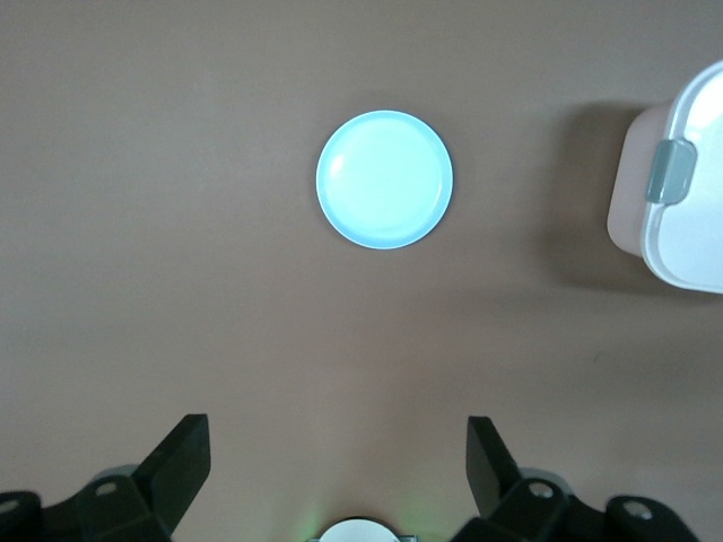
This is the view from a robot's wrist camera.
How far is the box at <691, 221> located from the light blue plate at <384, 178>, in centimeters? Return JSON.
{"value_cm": 36.0}
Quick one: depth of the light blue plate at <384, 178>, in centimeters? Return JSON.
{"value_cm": 60.7}
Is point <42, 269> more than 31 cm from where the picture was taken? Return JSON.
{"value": true}
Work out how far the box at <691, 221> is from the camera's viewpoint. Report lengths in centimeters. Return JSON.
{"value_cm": 46.0}
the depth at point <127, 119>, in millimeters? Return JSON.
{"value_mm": 609}
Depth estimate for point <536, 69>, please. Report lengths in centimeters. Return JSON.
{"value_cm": 57.6}
